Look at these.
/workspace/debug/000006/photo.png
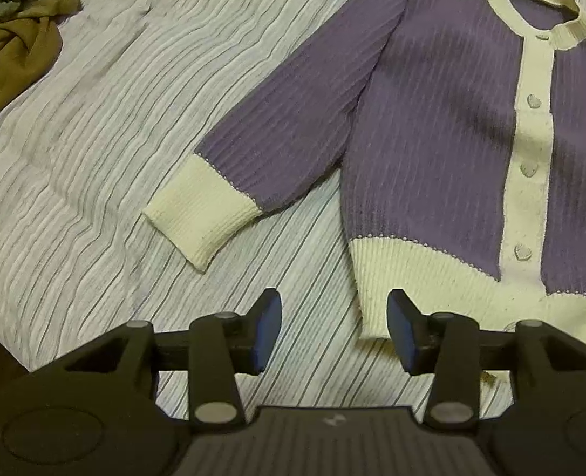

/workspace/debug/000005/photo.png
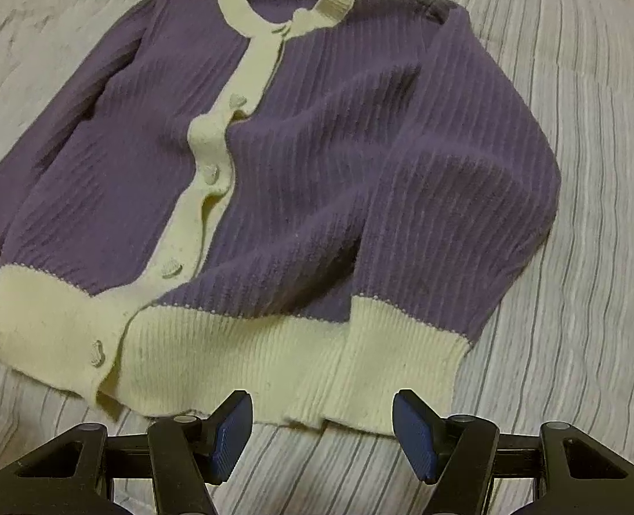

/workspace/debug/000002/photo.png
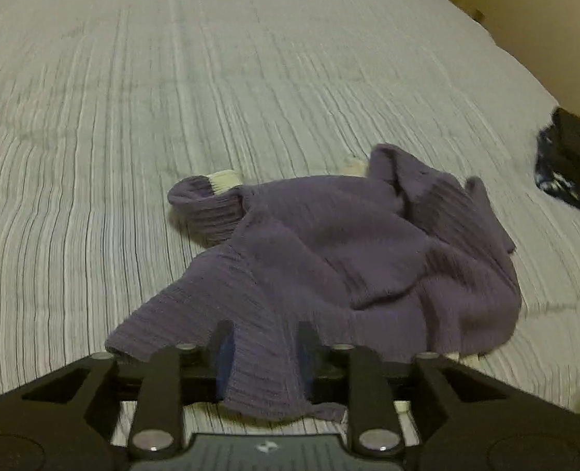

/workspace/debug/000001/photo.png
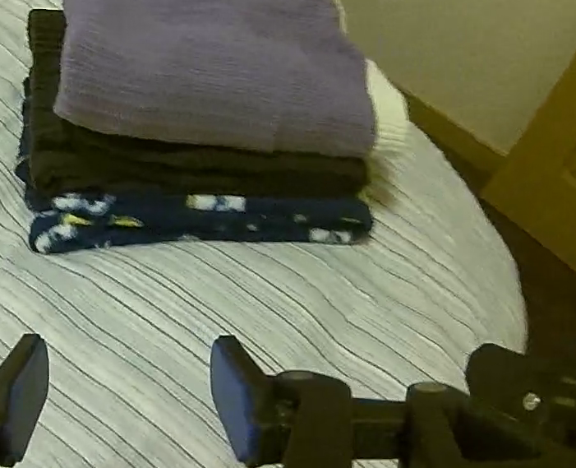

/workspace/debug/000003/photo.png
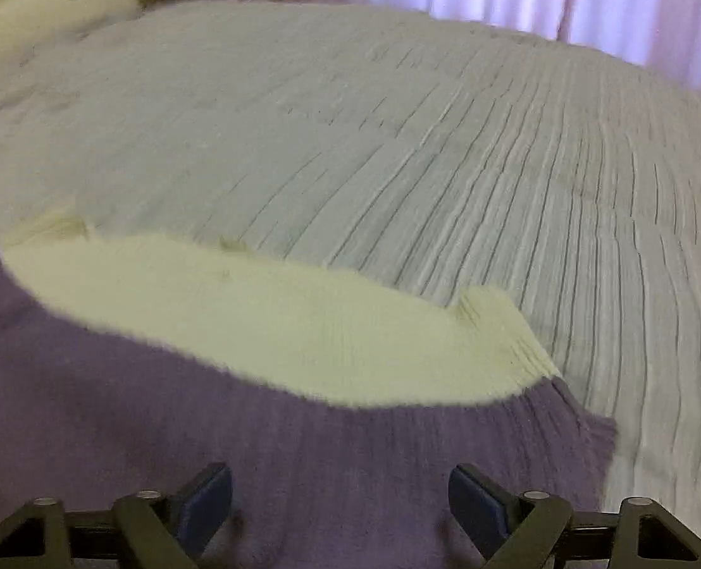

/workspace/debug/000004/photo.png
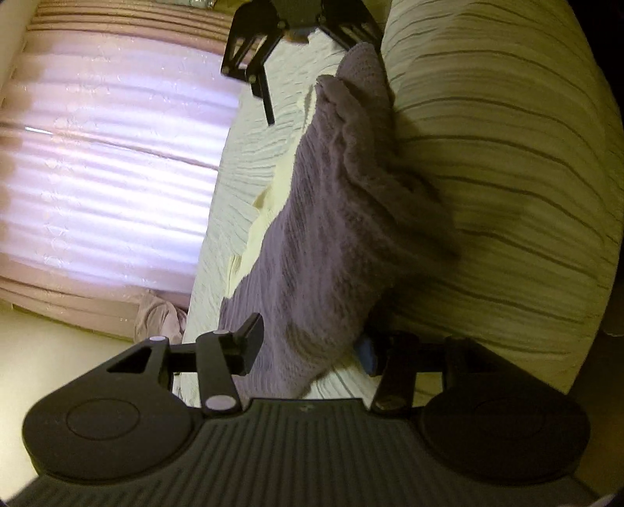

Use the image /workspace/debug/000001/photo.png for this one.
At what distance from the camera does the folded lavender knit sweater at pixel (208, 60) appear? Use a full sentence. The z-distance from the camera to the folded lavender knit sweater at pixel (208, 60) is 18.8 inches.
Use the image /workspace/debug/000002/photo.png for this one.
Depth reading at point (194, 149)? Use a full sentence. The distance between the lens and point (194, 149) is 21.7 inches.
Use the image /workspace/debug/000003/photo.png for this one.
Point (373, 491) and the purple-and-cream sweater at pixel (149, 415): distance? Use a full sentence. The distance separating point (373, 491) and the purple-and-cream sweater at pixel (149, 415) is roughly 3.6 inches.
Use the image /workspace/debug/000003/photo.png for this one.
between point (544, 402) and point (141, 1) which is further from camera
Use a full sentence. Comparing how far point (544, 402) and point (141, 1) are from the camera, the farther is point (141, 1).
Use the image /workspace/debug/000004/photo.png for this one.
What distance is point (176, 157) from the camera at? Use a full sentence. The camera is separated from point (176, 157) by 61.9 inches.
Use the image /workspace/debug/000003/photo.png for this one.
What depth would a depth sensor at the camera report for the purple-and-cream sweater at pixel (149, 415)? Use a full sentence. The camera is separated from the purple-and-cream sweater at pixel (149, 415) by 6.7 inches.
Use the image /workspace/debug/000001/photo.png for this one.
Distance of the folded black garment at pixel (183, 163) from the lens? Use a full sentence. From where the picture was taken, the folded black garment at pixel (183, 163) is about 19.2 inches away.
